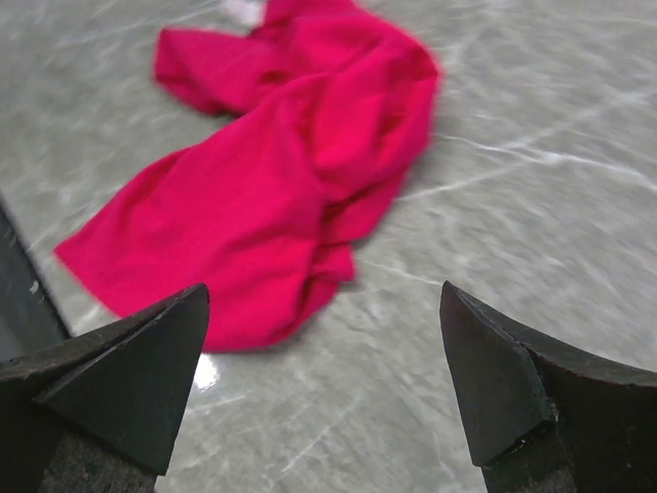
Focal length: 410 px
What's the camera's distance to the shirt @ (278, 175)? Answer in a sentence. The shirt @ (278, 175) sits 30.9 cm from the camera.
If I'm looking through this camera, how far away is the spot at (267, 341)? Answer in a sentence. Measured from the camera, the spot at (267, 341) is 29.7 cm away.
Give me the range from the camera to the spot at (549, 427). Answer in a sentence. From the viewpoint of this photo, the spot at (549, 427) is 7.2 cm away.
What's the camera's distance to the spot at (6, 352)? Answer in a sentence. Looking through the camera, the spot at (6, 352) is about 32.0 cm away.
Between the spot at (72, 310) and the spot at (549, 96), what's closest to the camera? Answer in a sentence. In the depth comparison of the spot at (72, 310) and the spot at (549, 96), the closer one is the spot at (72, 310).
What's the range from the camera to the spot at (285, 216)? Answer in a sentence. Seen from the camera, the spot at (285, 216) lies at a depth of 29.4 cm.
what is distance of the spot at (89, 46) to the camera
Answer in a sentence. The spot at (89, 46) is at a depth of 43.3 cm.
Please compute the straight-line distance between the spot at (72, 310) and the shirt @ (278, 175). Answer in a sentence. As the crow flies, the spot at (72, 310) to the shirt @ (278, 175) is 20.9 cm.
